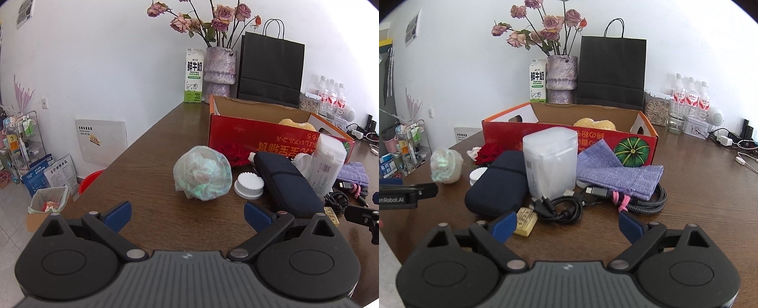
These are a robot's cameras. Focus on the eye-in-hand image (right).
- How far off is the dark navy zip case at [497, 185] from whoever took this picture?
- about 20.8 cm
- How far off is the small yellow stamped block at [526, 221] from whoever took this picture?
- about 18.2 cm
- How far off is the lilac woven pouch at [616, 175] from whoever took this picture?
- about 23.4 cm
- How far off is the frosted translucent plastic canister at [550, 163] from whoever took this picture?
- about 19.3 cm
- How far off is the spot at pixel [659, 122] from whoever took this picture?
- about 59.4 cm
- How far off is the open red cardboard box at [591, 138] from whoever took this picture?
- about 27.7 cm
